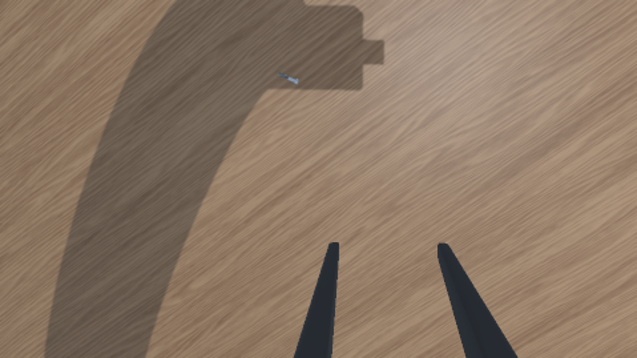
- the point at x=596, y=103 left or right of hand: Right
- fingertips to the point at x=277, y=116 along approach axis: 25.0 cm
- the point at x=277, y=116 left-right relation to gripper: Left
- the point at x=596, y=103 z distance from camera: 38.1 cm
